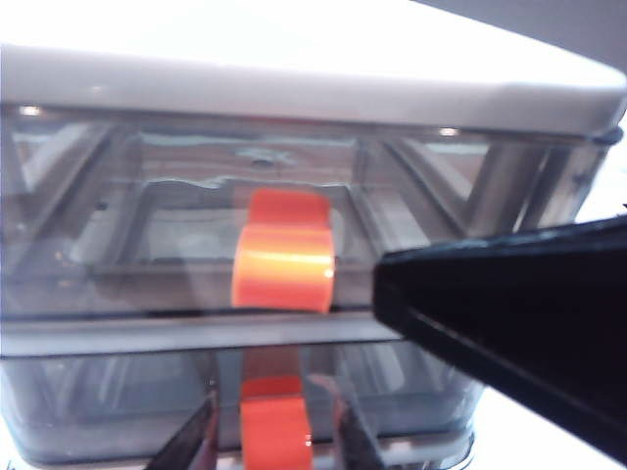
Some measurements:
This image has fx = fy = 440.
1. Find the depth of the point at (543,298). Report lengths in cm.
6.9
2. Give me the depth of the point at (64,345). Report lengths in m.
0.093
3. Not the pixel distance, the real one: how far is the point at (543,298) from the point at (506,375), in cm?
1.3
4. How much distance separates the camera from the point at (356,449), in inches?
3.1
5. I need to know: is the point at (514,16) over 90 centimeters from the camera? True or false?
False.
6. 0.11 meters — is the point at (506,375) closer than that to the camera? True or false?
True.
